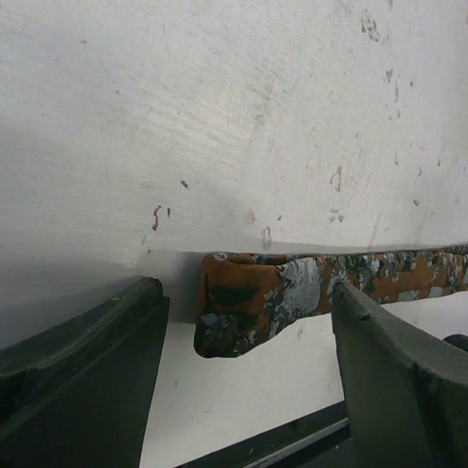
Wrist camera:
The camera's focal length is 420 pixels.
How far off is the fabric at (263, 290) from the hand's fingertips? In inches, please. I'd put it at 0.4in.
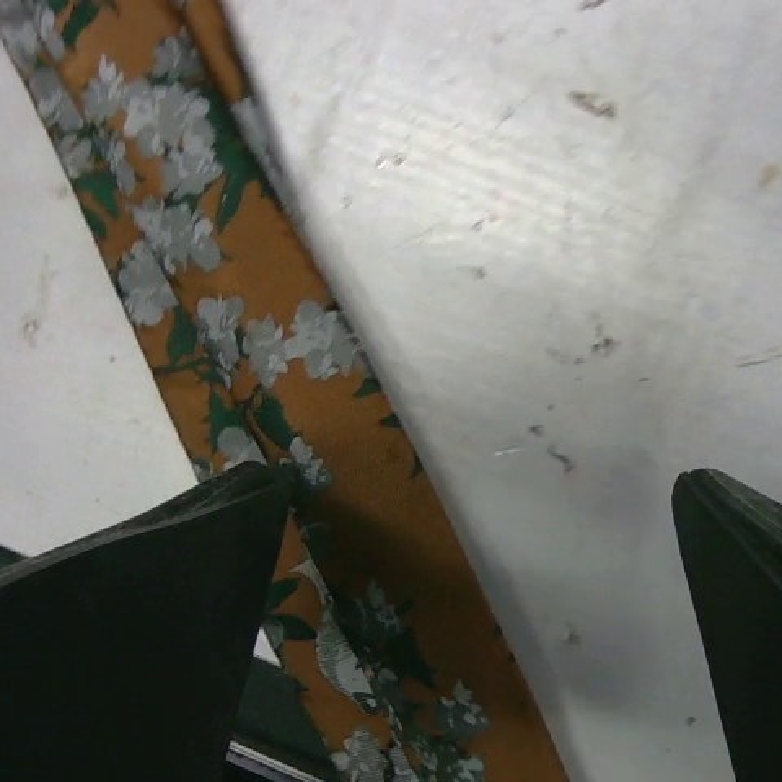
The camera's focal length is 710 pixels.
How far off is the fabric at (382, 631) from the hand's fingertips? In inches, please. I'd put it at 1.8in.
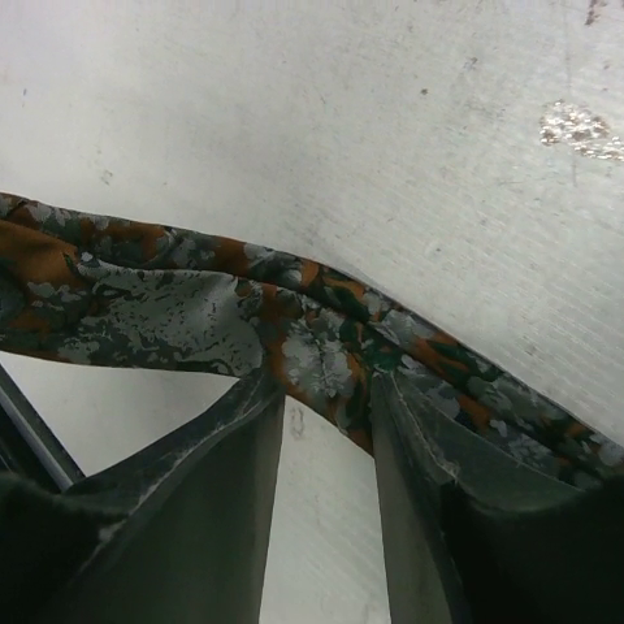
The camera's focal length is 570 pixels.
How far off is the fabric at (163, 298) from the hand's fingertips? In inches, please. I'd put it at 1.9in.
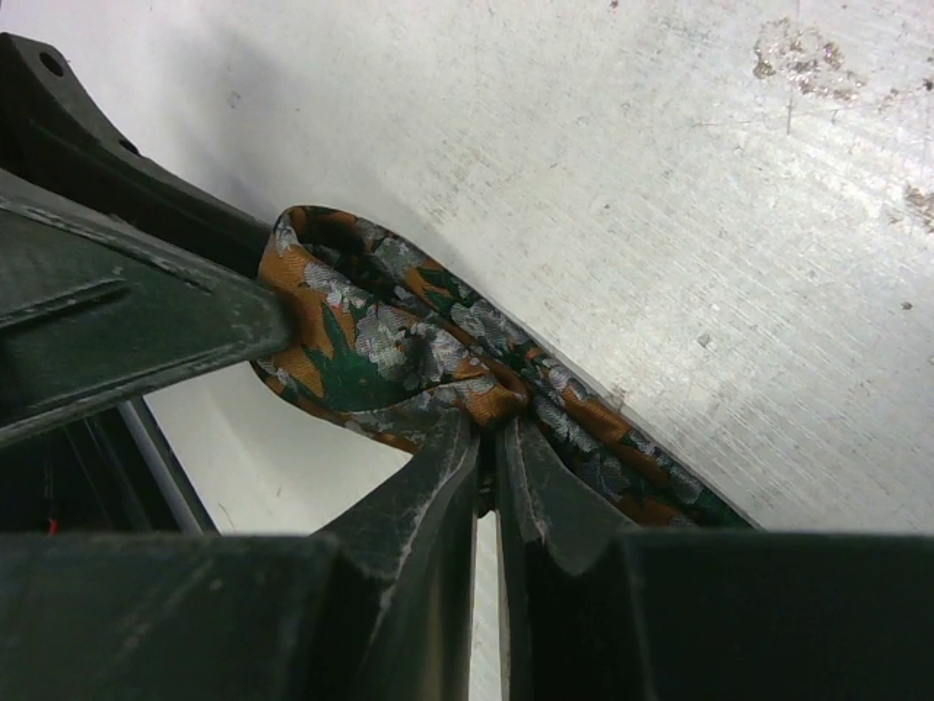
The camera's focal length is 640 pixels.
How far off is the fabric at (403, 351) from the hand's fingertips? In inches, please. I'd put it at 1.0in.
